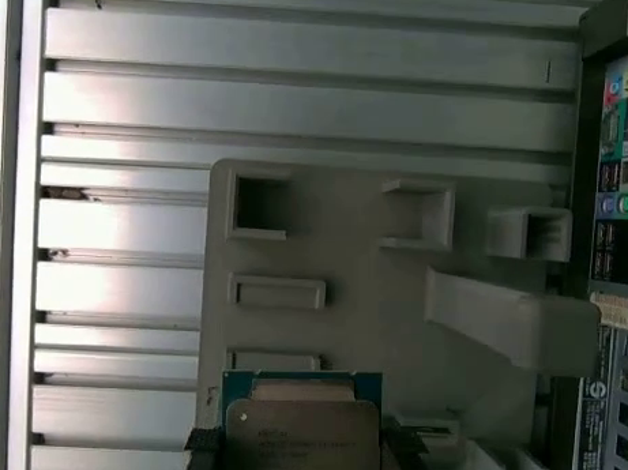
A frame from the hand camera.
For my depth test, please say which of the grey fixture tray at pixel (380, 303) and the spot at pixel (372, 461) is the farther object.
grey fixture tray at pixel (380, 303)
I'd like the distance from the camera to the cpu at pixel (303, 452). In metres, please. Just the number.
0.142
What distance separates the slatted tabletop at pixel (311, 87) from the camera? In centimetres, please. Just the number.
34.3
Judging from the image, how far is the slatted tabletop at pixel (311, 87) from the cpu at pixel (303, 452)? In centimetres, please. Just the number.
25.1
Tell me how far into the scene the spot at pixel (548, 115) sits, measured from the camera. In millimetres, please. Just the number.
360
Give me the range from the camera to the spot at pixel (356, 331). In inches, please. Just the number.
13.5
